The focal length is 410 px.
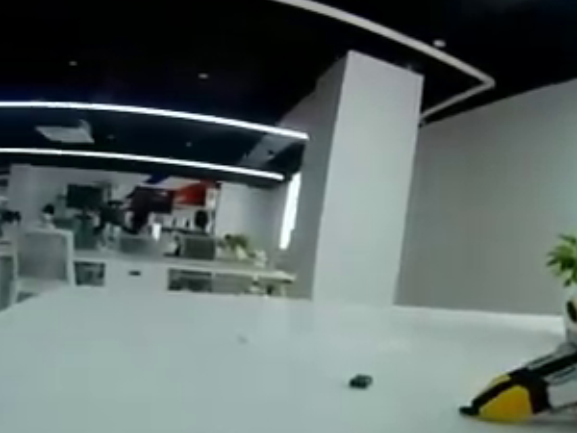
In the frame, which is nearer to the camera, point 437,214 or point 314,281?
point 314,281

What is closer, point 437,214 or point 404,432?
point 404,432

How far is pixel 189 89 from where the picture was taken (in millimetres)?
4926

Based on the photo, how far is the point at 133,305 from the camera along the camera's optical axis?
0.80m

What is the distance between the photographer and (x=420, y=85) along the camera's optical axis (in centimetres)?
411.4

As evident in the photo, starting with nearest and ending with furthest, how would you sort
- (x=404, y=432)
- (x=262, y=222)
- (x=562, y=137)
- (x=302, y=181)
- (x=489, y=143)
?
1. (x=404, y=432)
2. (x=562, y=137)
3. (x=489, y=143)
4. (x=302, y=181)
5. (x=262, y=222)

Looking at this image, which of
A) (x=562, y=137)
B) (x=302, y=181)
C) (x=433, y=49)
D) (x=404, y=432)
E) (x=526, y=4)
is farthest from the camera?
(x=302, y=181)

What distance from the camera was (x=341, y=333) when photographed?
71.6cm

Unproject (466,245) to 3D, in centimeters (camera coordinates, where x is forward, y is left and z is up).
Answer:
(369.9, -172.0, -25.1)

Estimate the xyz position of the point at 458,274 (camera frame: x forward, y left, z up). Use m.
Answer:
(3.739, -1.668, -0.546)

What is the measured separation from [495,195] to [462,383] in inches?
135.39

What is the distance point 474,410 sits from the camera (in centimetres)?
32.4

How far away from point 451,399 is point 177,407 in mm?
281

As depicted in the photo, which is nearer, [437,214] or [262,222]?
[437,214]

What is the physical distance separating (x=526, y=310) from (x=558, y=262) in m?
2.17

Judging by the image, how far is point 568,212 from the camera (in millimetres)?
2553

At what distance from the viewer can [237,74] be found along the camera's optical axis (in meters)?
4.53

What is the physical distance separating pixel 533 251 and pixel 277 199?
3730mm

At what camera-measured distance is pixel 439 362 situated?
1.774ft

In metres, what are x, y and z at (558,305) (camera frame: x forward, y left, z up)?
(2.474, -1.974, -0.598)

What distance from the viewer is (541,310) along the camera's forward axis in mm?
2634

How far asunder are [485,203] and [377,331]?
3238mm

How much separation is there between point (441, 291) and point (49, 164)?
5.98 metres
